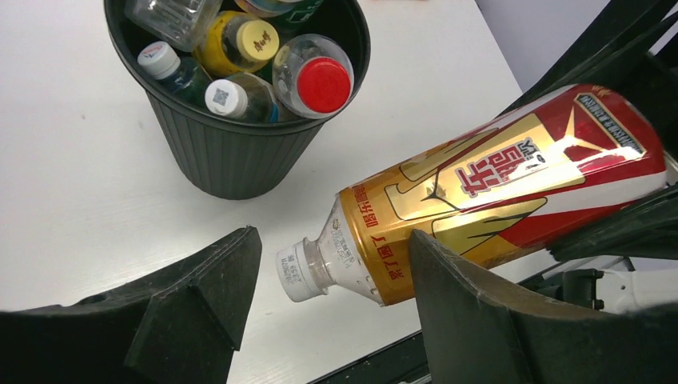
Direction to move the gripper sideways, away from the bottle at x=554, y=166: left.
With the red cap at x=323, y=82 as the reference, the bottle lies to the right in the picture.
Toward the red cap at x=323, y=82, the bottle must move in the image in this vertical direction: up.
